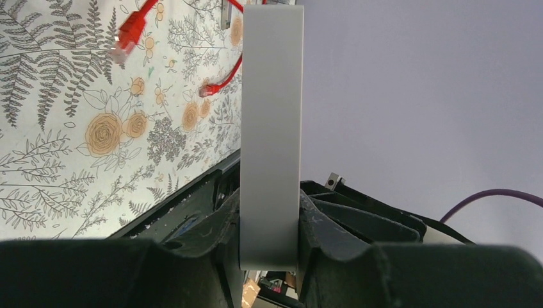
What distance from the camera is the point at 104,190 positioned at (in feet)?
0.867

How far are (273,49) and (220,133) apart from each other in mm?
412

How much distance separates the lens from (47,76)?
18.6 centimetres

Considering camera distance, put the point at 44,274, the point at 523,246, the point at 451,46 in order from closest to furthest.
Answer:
the point at 44,274
the point at 451,46
the point at 523,246

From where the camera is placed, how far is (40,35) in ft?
0.574

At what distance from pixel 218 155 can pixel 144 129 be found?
23.4 cm

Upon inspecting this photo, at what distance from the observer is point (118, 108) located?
254 millimetres

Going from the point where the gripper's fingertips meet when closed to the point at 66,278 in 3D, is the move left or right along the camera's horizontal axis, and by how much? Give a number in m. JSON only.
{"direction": "left", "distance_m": 0.022}

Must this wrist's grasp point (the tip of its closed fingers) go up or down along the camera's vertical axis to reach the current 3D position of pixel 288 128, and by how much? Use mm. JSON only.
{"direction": "up", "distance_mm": 29}

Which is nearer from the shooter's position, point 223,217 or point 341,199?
point 223,217

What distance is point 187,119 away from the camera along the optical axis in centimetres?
37.9

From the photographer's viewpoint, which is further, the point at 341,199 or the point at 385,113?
the point at 385,113

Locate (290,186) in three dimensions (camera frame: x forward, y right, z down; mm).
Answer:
(102, 6, 11)

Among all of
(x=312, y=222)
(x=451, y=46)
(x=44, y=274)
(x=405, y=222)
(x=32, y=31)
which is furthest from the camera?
(x=451, y=46)

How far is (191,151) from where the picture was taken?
41.5 cm

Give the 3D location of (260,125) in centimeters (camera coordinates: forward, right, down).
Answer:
(10.1, -0.4, -1.2)

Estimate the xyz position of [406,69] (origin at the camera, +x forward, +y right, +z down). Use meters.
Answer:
(0.755, 0.368, -0.241)

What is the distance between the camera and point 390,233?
206mm

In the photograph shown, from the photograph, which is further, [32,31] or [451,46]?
[451,46]

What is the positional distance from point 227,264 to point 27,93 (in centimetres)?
19.2

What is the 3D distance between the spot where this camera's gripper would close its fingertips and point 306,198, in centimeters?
3.3

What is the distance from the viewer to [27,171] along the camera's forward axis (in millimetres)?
190

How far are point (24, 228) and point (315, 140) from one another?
76.2 cm

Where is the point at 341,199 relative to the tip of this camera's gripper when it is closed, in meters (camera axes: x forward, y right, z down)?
(0.093, 0.063, 0.019)

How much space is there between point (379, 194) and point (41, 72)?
0.875 metres

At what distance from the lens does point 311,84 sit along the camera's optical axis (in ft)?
2.732

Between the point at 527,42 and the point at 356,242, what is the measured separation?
0.894 meters
